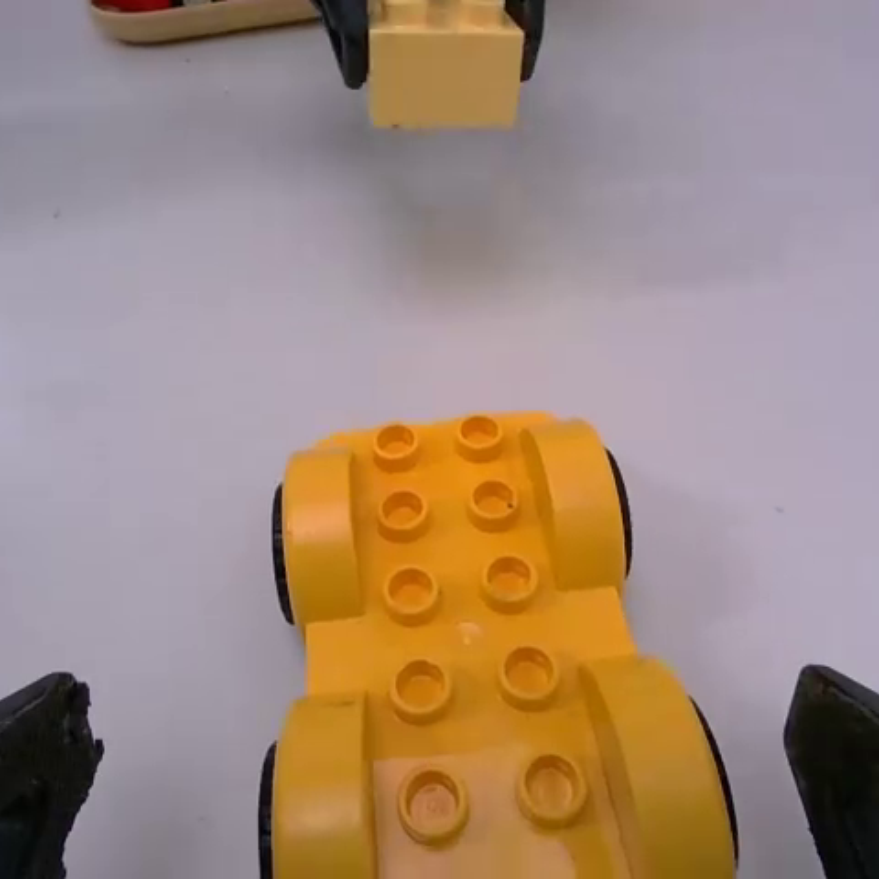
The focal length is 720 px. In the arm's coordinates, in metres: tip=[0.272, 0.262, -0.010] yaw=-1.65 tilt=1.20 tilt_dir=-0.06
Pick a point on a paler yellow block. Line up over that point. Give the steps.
Paler yellow block: at (445, 55)
Spot straight below the gripper: (442, 736)
Error right in the picture: about 0.004 m
Error up in the picture: about 0.119 m
Picture right, in the arm's axes = (cos(yaw), sin(yaw)) = (cos(-1.65), sin(-1.65)) = (-0.079, -0.997)
Picture up, in the arm's axes = (-sin(yaw), cos(yaw)) = (0.997, -0.079)
Move = error right * picture right + error up * picture up = 0.004 * (-0.079, -0.997) + 0.119 * (0.997, -0.079) = (0.118, -0.013) m
New position = tip + move = (0.272, 0.262) + (0.118, -0.013) = (0.390, 0.249) m
Distance to move = sqrt(0.118^2 + (-0.013)^2) = 0.119 m
Lined up before the move (within 0.02 m)? 0.119 >= 0.02, so no
